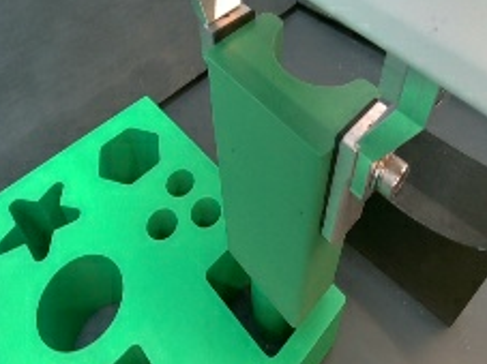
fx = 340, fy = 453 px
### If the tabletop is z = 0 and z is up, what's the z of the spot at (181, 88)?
It's 0.0 centimetres up.

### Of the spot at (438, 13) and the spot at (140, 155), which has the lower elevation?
It's the spot at (140, 155).

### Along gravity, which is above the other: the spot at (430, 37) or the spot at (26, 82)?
The spot at (430, 37) is higher.

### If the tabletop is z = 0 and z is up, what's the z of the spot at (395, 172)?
Its height is 16.2 centimetres.

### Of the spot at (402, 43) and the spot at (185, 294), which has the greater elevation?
The spot at (402, 43) is higher.

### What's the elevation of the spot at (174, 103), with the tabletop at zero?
Its height is 0.0 centimetres.

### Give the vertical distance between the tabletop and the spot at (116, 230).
It's 4.9 centimetres up.

